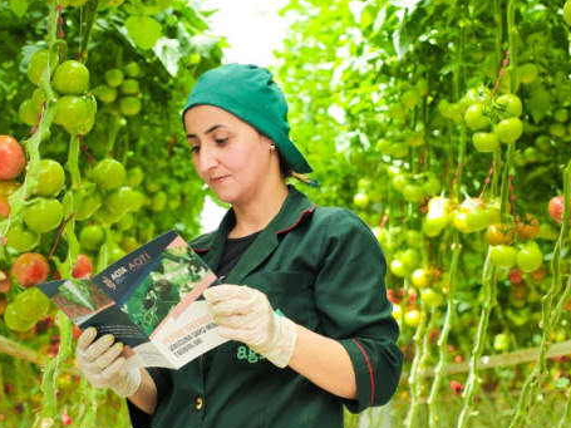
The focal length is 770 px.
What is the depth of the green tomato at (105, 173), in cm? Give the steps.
Opposite edges: (89, 175), (126, 175)
Physical size ≈ 5.6 cm
Size in pixels = 126 - 89 = 37 px
Distance = focal length · physical size / size in pixels = 770 · 5.6 / 37 = 116.5 cm
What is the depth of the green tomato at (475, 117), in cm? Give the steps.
Opposite edges: (476, 103), (476, 130)
Physical size ≈ 5.1 cm
Size in pixels = 130 - 103 = 27 px
Distance = focal length · physical size / size in pixels = 770 · 5.1 / 27 = 145.4 cm
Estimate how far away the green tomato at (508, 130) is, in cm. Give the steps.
Opposite edges: (494, 130), (523, 130)
Physical size ≈ 5.2 cm
Size in pixels = 523 - 494 = 29 px
Distance = focal length · physical size / size in pixels = 770 · 5.2 / 29 = 138.1 cm
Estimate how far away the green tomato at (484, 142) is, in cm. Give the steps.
Opposite edges: (472, 142), (500, 142)
Physical size ≈ 5.1 cm
Size in pixels = 500 - 472 = 28 px
Distance = focal length · physical size / size in pixels = 770 · 5.1 / 28 = 140.2 cm
